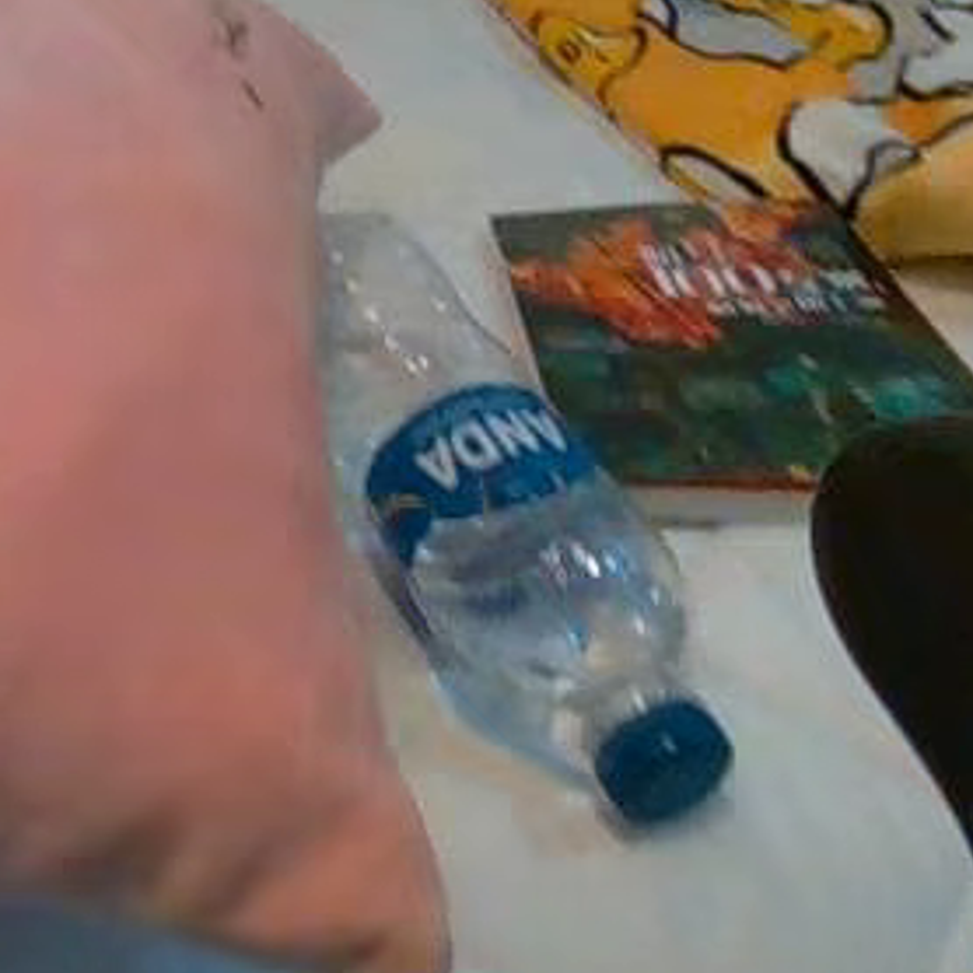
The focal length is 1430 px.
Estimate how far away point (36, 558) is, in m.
0.230
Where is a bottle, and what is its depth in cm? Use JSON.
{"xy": [516, 512], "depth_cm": 35.8}
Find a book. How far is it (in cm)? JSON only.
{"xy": [726, 334], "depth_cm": 48.7}
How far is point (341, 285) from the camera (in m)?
0.501
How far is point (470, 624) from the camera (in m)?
0.363
